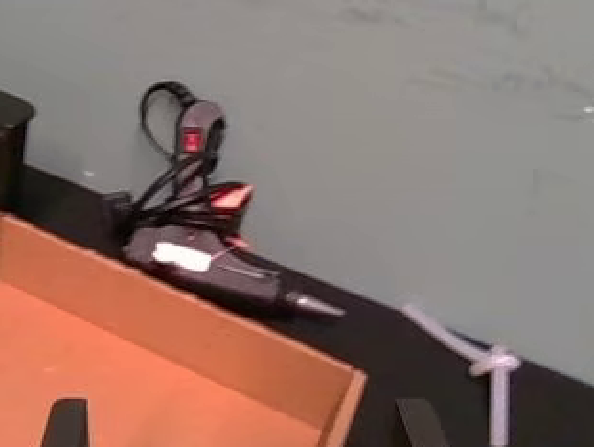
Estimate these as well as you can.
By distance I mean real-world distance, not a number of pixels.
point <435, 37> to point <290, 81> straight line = 8 cm
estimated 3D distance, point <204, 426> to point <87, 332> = 8 cm
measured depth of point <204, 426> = 34 cm
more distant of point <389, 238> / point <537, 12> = Point <389, 238>
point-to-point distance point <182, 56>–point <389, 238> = 16 cm
